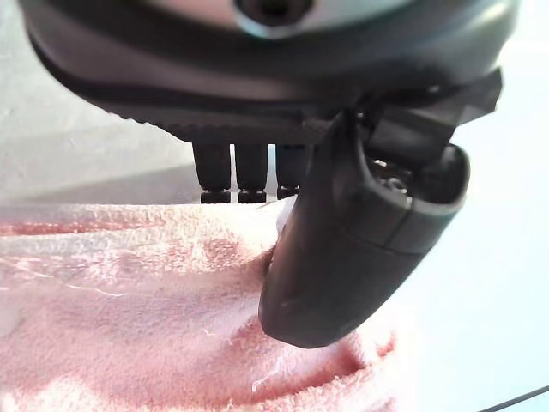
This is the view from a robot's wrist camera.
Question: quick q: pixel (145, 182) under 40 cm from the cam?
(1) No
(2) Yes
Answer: (2) Yes

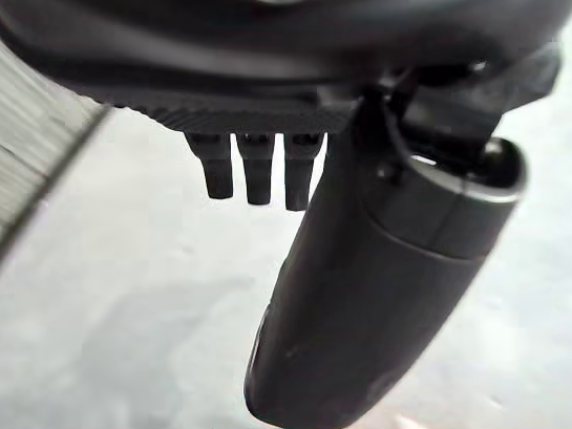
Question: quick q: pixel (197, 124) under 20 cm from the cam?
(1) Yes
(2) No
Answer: (1) Yes

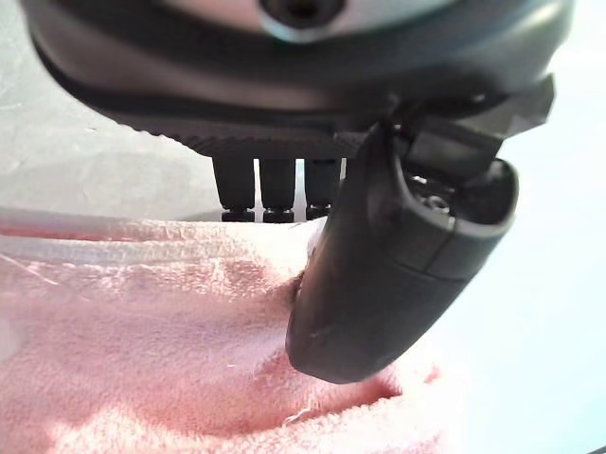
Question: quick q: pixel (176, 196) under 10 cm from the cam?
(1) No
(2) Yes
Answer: (1) No

